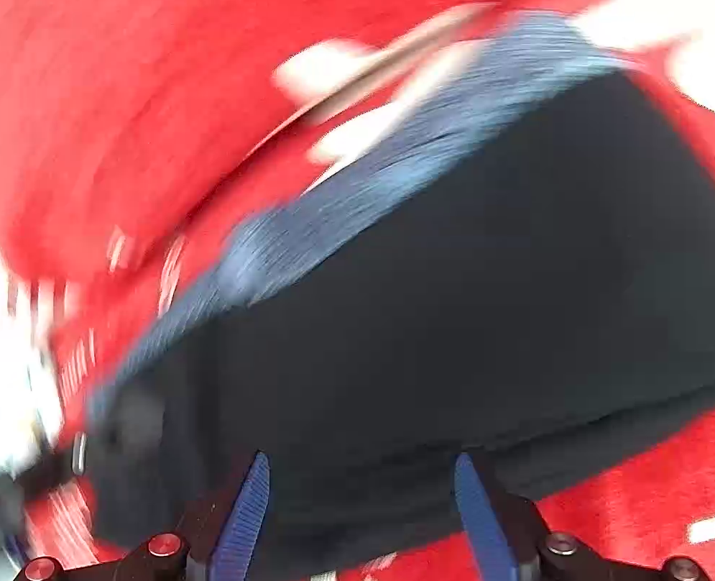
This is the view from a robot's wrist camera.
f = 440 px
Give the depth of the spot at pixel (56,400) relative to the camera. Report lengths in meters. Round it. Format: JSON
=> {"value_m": 0.54}
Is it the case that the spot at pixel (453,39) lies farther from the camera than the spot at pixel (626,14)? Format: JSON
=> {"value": true}
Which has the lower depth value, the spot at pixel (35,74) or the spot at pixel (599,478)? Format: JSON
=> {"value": "spot at pixel (599,478)"}
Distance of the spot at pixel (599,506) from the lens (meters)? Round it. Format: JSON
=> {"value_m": 0.12}
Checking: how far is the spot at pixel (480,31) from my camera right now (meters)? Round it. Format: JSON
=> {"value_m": 0.20}
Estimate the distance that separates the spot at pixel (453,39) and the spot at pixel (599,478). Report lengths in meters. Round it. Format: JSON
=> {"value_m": 0.23}
